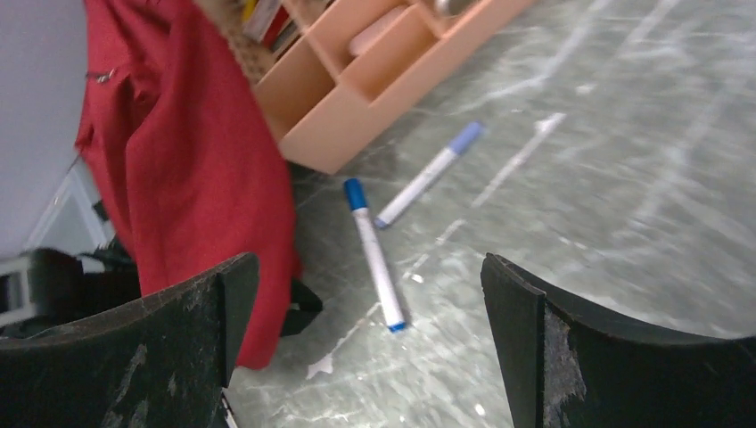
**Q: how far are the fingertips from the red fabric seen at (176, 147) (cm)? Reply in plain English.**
From the fingertips, the distance to the red fabric seen at (176, 147) comes to 18.1 centimetres.

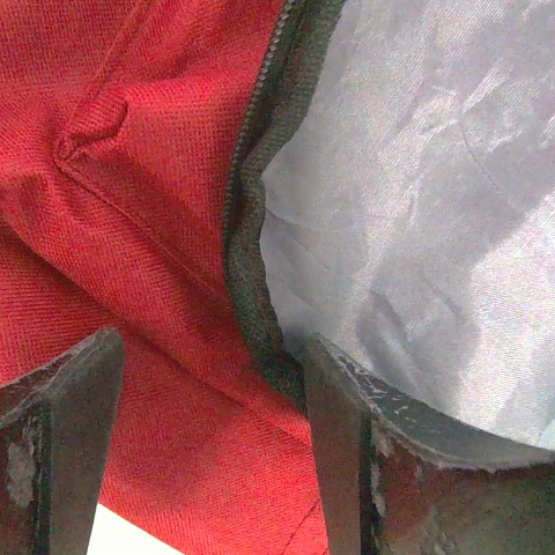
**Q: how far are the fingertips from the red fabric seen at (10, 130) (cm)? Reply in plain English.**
From the fingertips, the distance to the red fabric seen at (10, 130) comes to 7.7 centimetres.

